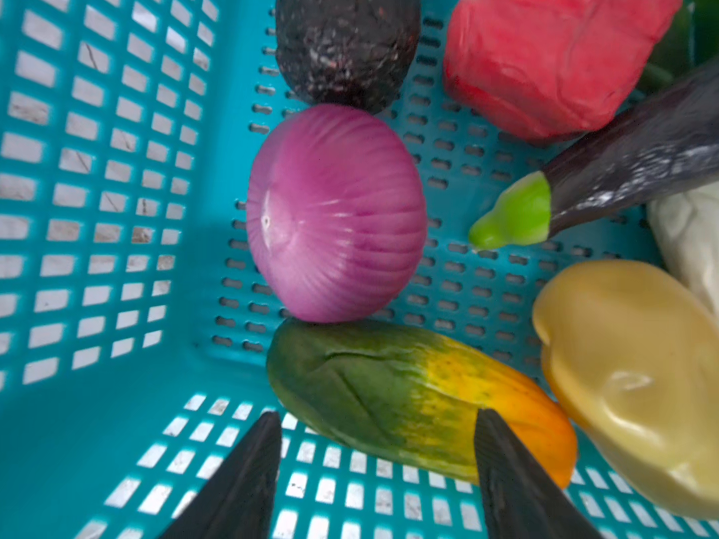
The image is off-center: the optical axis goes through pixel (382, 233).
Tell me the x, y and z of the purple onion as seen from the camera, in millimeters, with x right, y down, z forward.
(-13, -6, 109)
